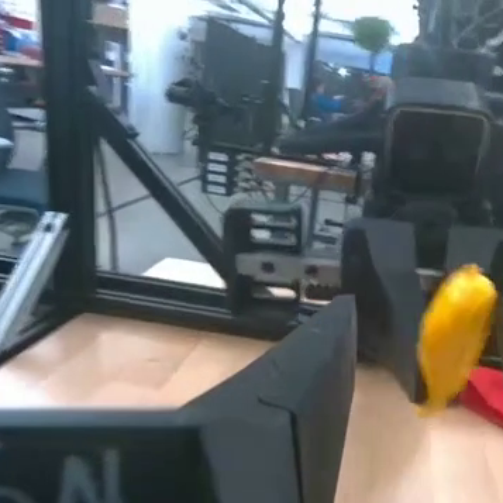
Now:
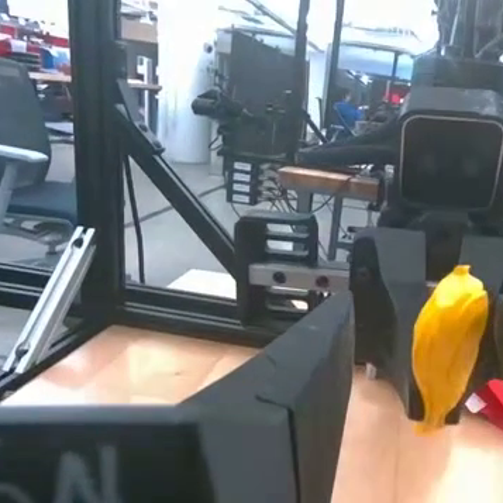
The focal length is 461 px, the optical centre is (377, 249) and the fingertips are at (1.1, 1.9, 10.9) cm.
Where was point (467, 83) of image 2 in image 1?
[446, 74]
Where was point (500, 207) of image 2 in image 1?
[480, 197]
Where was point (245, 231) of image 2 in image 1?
[232, 221]
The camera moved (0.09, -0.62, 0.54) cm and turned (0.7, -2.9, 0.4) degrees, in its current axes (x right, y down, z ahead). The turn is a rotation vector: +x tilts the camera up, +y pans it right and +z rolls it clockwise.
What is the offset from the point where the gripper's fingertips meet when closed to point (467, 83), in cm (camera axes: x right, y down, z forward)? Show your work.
Same point in image 1: (446, 74)
Lens distortion: small
Corrected for the turn = (446, 74) rotated by (-0.7, 2.9, -0.4) degrees = (468, 78)
Parallax in y = 78 - 83 = -5 px, too small to triangulate
Estimated depth ~ 25.0 cm
Right of the camera = (x - centre x) * depth / focal length = (467 - 377) * 25.0 / 461 = 4.9 cm
Down from the camera = (y - centre y) * depth / focal length = (83 - 249) * 25.0 / 461 = -9.0 cm
From the fingertips = (right, down, depth) - fingertips = (4.9, -9.0, 25.0) - (1.1, 1.9, 10.9) = (3.8, -10.9, 14.1) cm
Would the fingertips close on that exact spot? no
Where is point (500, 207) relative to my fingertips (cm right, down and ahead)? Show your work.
Same point in image 1: (480, 197)
Lens distortion: small
Corrected for the turn = (480, 197) rotated by (-0.7, 2.9, -0.4) degrees = (504, 201)
Parallax in y = 201 - 207 = -6 px, too small to triangulate
Estimated depth ~ 21.3 cm
Right of the camera = (x - centre x) * depth / focal length = (500 - 377) * 21.3 / 461 = 5.7 cm
Down from the camera = (y - centre y) * depth / focal length = (207 - 249) * 21.3 / 461 = -1.9 cm
From the fingertips = (right, down, depth) - fingertips = (5.7, -1.9, 21.3) - (1.1, 1.9, 10.9) = (4.6, -3.8, 10.4) cm
Would the fingertips close on that exact spot? no
